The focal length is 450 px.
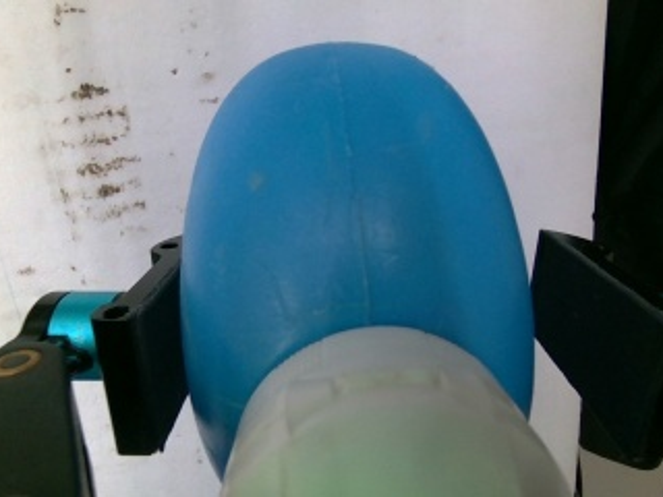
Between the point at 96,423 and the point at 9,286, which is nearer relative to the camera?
the point at 9,286

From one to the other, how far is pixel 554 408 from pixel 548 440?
0.021 meters

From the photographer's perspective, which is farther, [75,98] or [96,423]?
[96,423]

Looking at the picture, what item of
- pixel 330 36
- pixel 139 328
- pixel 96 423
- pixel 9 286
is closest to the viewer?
pixel 139 328

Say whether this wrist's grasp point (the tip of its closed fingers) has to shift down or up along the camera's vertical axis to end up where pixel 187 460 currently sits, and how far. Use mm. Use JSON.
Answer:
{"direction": "down", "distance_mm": 114}

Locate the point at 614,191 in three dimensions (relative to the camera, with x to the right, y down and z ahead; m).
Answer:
(0.175, -0.035, 0.276)

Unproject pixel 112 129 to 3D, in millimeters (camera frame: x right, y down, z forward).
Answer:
(-102, -55, 209)

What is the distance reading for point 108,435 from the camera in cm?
25.1

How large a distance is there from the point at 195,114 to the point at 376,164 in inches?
6.22

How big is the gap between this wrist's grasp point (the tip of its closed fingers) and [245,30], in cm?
14.5

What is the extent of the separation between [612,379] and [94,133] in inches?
8.67

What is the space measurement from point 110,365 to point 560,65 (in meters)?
0.224

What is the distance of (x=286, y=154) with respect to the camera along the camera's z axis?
7.5 cm

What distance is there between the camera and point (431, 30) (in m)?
0.203

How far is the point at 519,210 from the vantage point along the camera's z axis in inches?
8.93

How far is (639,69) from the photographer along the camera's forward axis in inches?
9.60

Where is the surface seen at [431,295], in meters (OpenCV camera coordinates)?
(0.016, 0.008, 0.074)

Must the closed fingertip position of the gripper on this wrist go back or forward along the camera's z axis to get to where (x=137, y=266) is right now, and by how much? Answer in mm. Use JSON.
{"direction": "forward", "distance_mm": 113}

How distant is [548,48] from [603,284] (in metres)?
0.170

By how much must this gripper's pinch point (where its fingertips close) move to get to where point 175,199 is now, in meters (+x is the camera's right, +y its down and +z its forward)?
(-0.086, -0.031, 0.105)

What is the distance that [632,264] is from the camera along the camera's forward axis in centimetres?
28.4

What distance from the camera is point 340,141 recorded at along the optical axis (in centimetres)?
7.6

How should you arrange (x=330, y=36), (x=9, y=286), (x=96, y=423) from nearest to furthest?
(x=330, y=36), (x=9, y=286), (x=96, y=423)

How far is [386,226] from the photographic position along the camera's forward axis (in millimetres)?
73

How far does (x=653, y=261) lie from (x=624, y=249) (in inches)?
0.68

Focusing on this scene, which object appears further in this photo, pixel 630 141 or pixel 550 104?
pixel 630 141

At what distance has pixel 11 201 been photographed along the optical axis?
0.708 ft
